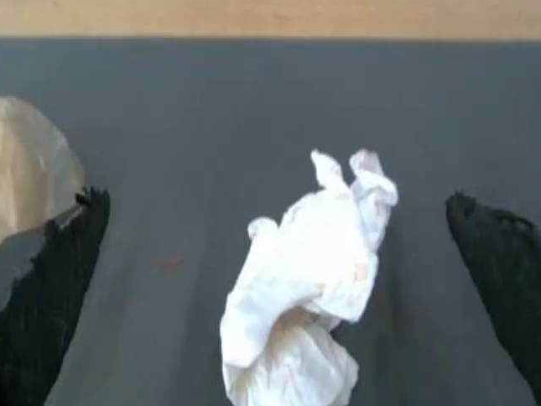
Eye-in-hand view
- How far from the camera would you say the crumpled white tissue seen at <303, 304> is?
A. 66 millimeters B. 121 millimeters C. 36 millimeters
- B
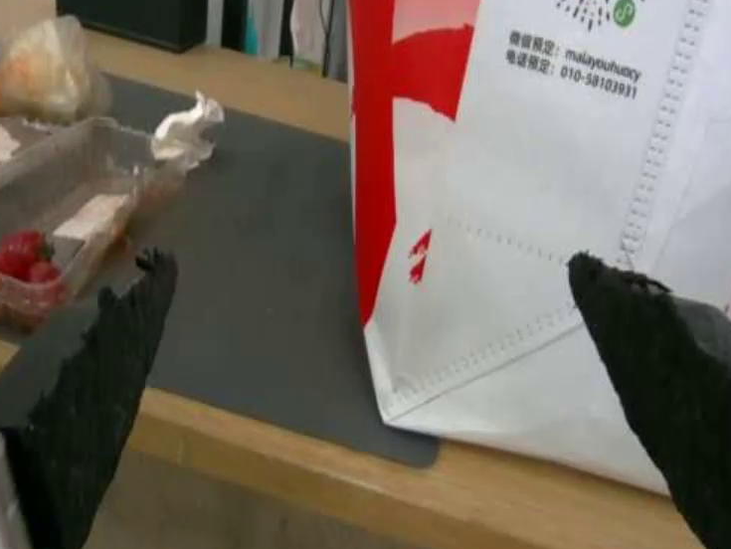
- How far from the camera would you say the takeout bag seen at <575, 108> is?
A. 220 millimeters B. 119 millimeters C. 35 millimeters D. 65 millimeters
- A
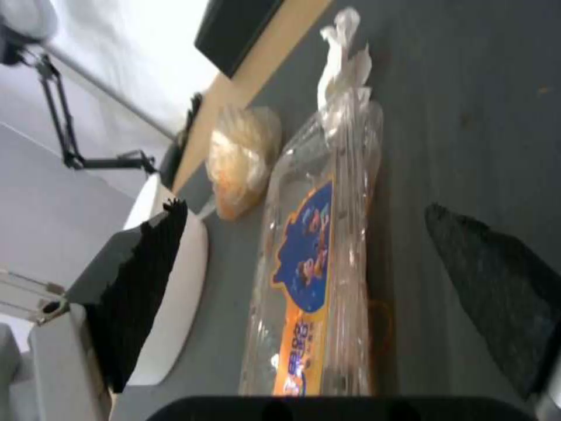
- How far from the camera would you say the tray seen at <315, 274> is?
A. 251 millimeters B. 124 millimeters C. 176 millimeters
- C
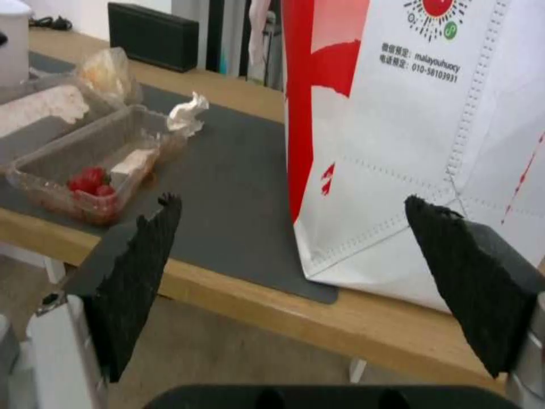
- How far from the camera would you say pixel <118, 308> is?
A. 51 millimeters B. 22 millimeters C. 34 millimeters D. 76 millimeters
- D
